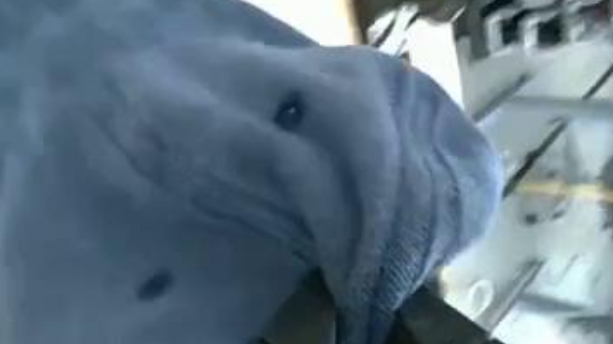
**Question:** Tell me the distance from the viewpoint to pixel column 579, row 146.
1) 54.6 cm 2) 322.8 cm 3) 98.7 cm 4) 178.5 cm
**Answer:** 2

**Question:** As seen in the photo, which lies farther from the camera: pixel column 403, row 339 or pixel column 104, row 239?
1) pixel column 403, row 339 2) pixel column 104, row 239
**Answer:** 2

**Question:** What is the depth value of pixel column 418, row 42?
1) 134.4 cm 2) 73.5 cm 3) 245.6 cm
**Answer:** 2

**Question:** How far into the scene is pixel column 517, row 166, counting from the camera?
1) 1034.9 cm 2) 290.4 cm 3) 443.6 cm 4) 677.6 cm
**Answer:** 2

**Question:** Give the depth of pixel column 427, row 101 relative to the camera.
1) 19.6 cm 2) 10.9 cm 3) 63.6 cm 4) 35.3 cm
**Answer:** 2

**Question:** Please tell me the depth of pixel column 251, row 140 as seen from the camera.
1) 11.3 cm 2) 16.2 cm
**Answer:** 1

**Question:** Please compute the straight-line distance between pixel column 517, row 166 and pixel column 427, row 101.
1) 299.1 cm 2) 631.1 cm 3) 1331.5 cm 4) 2809.1 cm
**Answer:** 1

